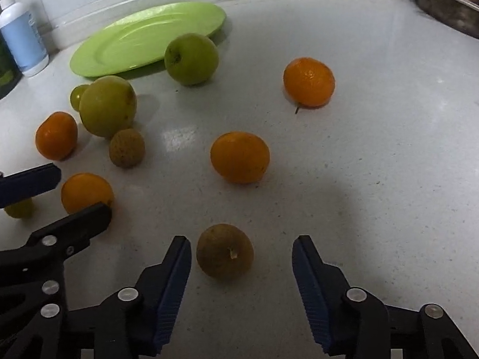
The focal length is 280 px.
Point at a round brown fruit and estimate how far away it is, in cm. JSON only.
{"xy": [224, 256], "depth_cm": 11.9}
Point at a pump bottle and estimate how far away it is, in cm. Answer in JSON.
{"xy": [21, 38], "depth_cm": 29.3}
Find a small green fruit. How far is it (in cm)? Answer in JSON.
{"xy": [19, 209], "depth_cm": 15.7}
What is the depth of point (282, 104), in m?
0.217
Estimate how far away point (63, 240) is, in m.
0.106
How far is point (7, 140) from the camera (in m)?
0.240
